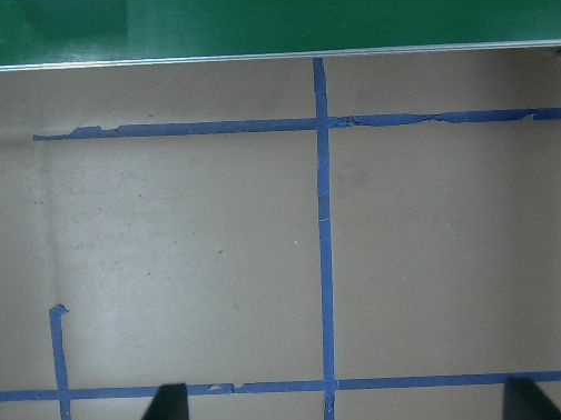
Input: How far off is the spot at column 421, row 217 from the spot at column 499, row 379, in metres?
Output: 0.172 metres
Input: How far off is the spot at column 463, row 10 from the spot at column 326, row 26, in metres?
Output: 0.098 metres
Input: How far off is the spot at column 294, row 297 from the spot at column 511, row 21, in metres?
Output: 0.285 metres
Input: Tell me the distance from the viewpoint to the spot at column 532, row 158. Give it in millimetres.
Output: 441 millimetres
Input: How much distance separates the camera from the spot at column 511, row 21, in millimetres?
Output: 357 millimetres
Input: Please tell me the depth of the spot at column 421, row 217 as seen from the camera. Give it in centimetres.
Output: 45.3 centimetres
